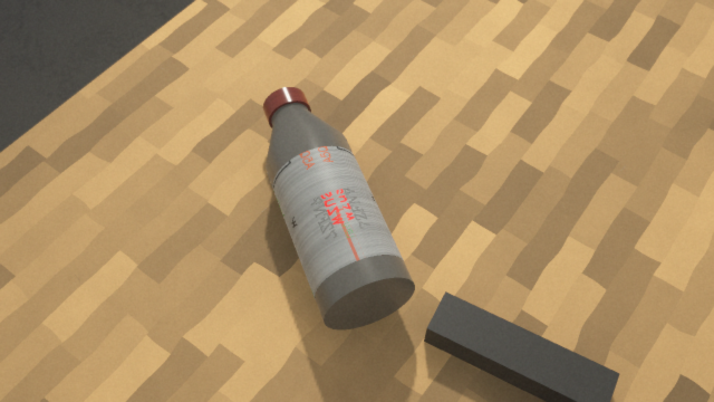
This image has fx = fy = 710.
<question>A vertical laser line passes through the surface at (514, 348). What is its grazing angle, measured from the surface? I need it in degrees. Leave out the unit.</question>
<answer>90</answer>
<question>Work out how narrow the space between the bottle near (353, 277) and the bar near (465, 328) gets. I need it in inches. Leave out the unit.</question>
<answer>0.6</answer>
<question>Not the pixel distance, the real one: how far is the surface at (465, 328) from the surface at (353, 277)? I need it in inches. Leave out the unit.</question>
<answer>2.9</answer>
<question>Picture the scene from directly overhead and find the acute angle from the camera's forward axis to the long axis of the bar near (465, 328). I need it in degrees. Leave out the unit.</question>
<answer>63</answer>
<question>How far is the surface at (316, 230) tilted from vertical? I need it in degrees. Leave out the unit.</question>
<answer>54</answer>
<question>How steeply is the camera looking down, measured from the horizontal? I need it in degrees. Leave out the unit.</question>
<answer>57</answer>
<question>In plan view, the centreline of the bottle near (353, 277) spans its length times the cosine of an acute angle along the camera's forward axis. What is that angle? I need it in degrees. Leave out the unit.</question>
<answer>22</answer>
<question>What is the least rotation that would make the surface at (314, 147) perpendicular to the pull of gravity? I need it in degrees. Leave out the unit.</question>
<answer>2</answer>
